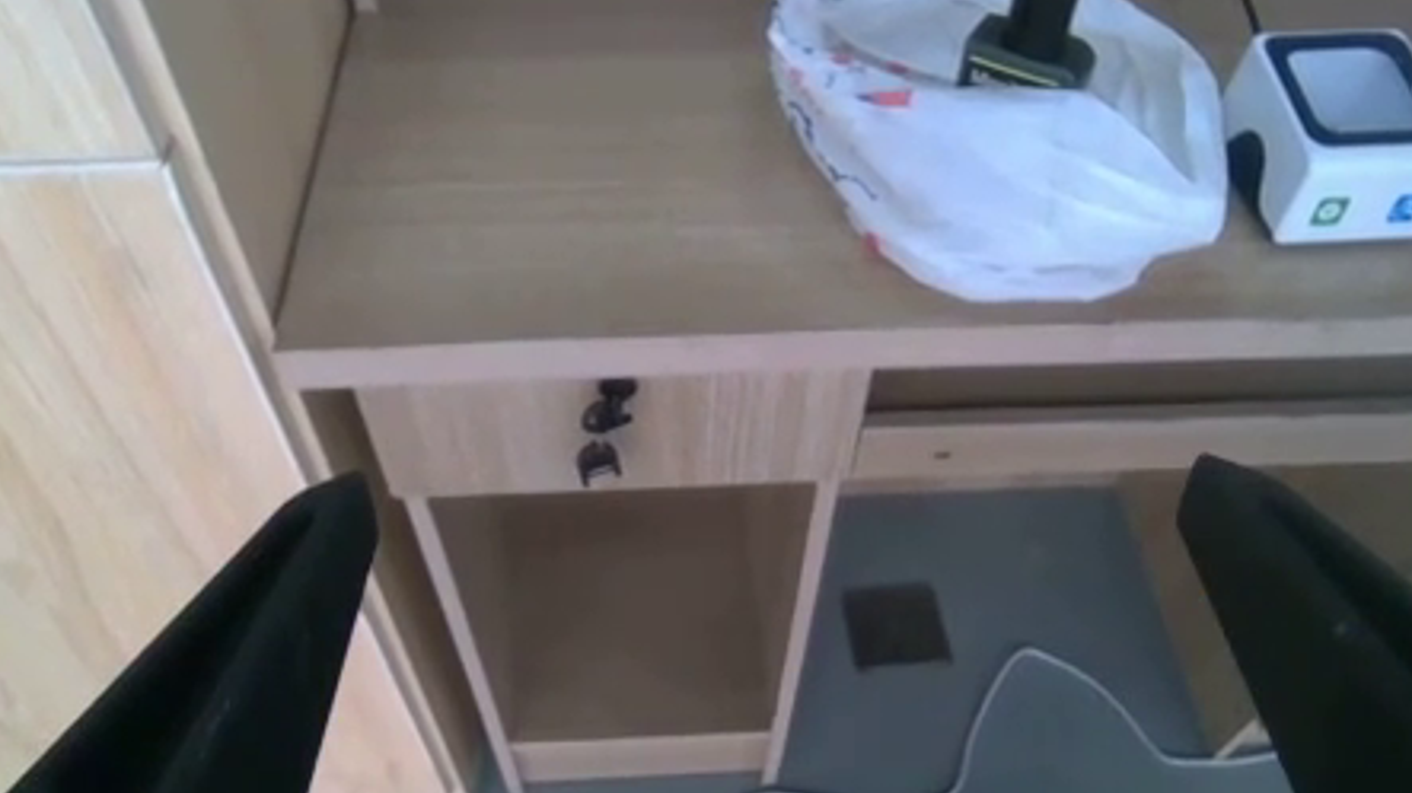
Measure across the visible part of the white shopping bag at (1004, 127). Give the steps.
Real size ≈ 24.7 cm
Edges: (795, 127), (1222, 127)
Apparent size = 1222 − 795 = 427 px
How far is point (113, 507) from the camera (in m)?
0.633
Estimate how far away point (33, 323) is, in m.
0.519
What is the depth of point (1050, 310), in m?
0.568
